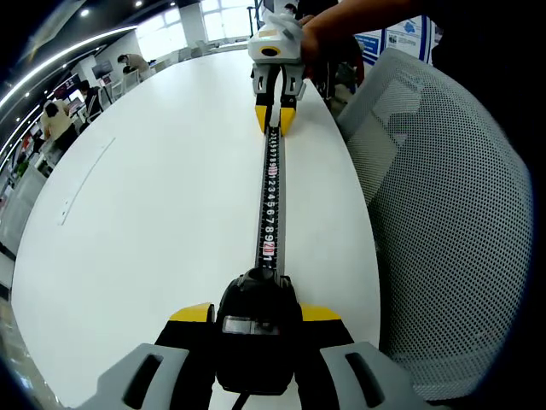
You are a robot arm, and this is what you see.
As the crow flies, the black tape measure case located at <257, 334> to point <211, 145> is 11 inches.
Measured from the camera, the black tape measure case located at <257, 334> is 3 inches away.
Relative to the camera, point <137, 280> sits at a depth of 7 inches.
Measured point to point, point <124, 285> and point <141, 175> are 7 inches apart.
For point <127, 111> versus point <124, 285>, the deeper object is point <127, 111>.
As the crow flies, point <127, 111> to point <217, 133> is 24 inches.
Relative to the camera, point <211, 145> sits at a depth of 11 inches.
